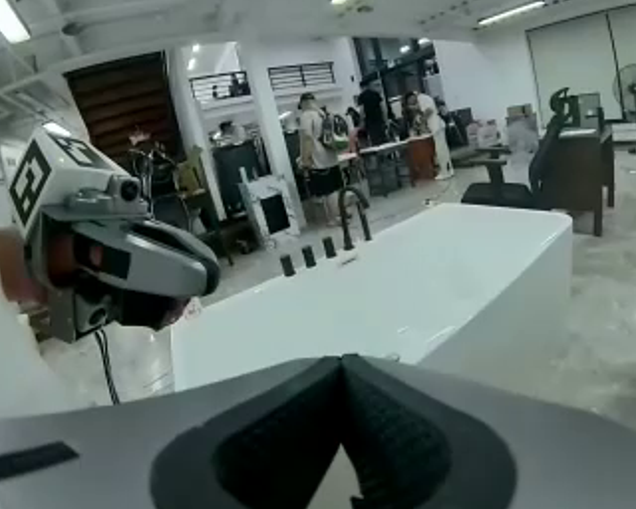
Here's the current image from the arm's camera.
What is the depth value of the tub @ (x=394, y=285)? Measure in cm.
95.4 cm
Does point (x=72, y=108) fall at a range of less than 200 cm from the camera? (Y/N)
N
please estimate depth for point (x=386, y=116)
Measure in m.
4.426 m
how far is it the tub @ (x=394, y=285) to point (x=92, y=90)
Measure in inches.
184.7 in
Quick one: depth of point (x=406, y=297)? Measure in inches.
34.1 in
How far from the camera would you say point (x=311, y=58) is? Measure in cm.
444.1 cm
